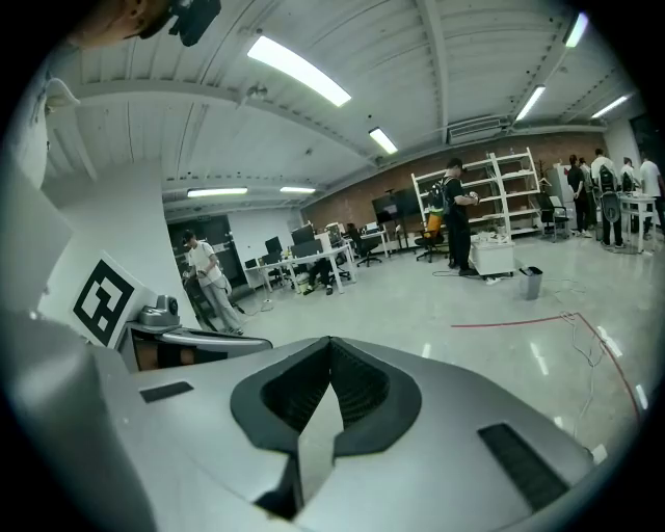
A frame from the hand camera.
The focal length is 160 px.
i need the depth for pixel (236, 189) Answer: About 2.59 m from the camera.
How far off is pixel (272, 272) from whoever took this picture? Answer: 4.70 m, roughly.
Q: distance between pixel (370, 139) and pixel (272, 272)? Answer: Approximately 4.40 m.
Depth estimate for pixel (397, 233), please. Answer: 3.99 m or so.
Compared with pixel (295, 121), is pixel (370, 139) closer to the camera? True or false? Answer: false
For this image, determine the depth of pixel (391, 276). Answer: I'd estimate 2.70 m.
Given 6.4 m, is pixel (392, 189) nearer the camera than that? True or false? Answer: true
